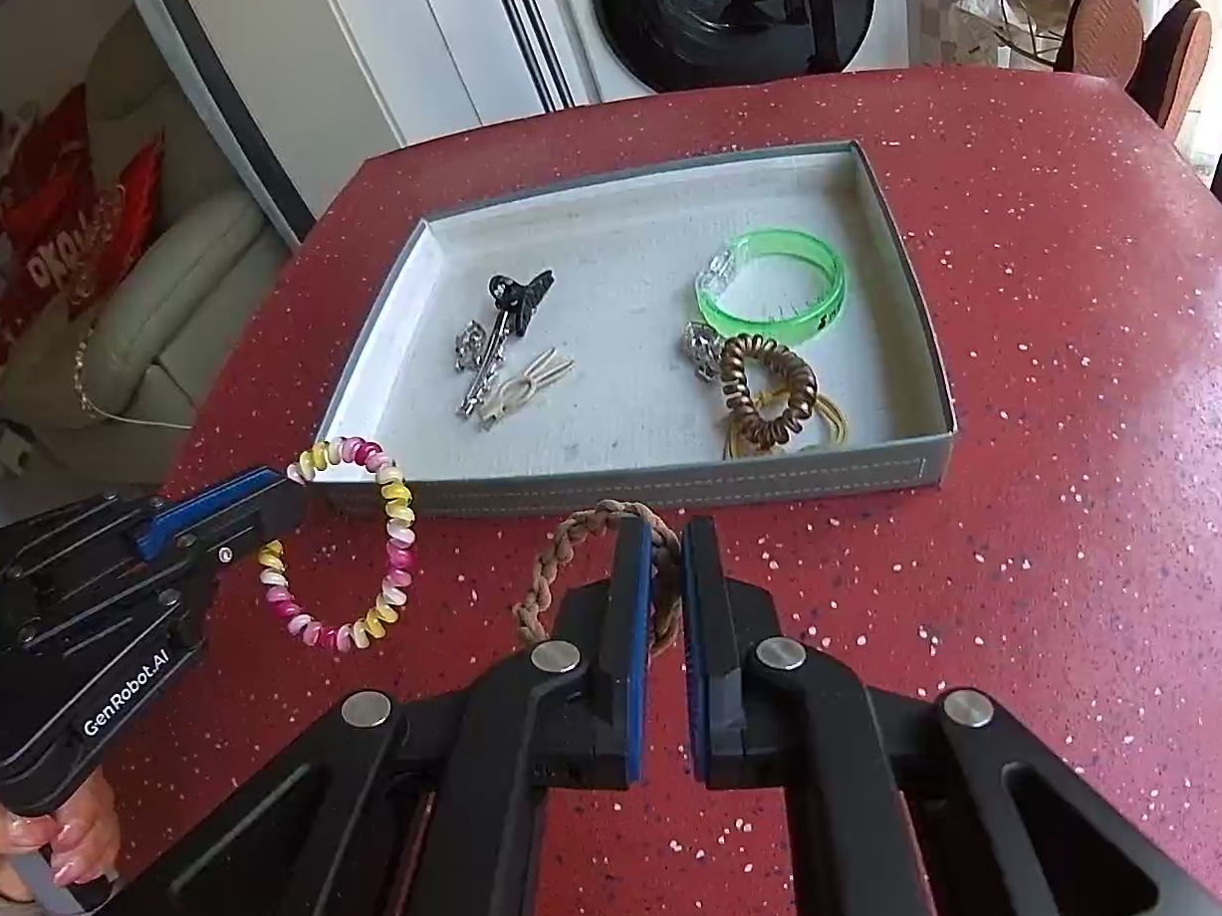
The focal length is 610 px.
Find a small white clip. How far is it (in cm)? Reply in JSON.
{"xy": [552, 364], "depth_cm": 31.1}
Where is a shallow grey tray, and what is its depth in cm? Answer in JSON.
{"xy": [628, 427], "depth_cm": 27.6}
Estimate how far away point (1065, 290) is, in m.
0.269
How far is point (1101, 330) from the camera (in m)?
0.248
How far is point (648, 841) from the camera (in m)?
0.167
